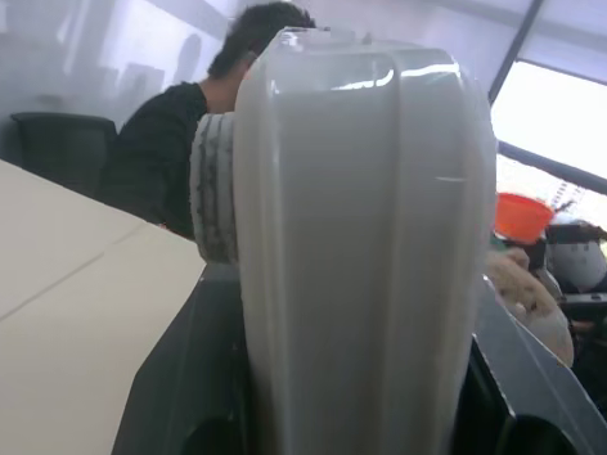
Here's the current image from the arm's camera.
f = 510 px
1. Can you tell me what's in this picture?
A whitish plastic container with a ridged round part on its side is held up close between dark gripper jaws, with a pale tabletop, a person in dark clothing and an orange bowl-like object behind it.
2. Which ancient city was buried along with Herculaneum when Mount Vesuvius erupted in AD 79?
Pompeii was buried in that eruption.
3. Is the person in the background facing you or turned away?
The person is turned away from you.
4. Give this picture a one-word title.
Container
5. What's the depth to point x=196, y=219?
66 millimetres
